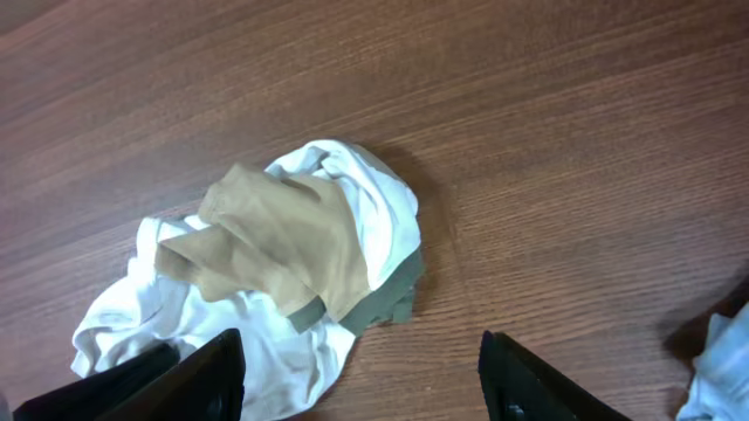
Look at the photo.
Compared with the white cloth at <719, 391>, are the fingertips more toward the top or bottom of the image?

top

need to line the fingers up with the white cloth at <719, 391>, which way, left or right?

right

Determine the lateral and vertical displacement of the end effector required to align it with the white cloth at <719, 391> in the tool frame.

right by 169 mm, then down by 85 mm

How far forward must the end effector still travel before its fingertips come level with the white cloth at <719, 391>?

59 mm

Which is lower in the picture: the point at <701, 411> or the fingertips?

the point at <701, 411>

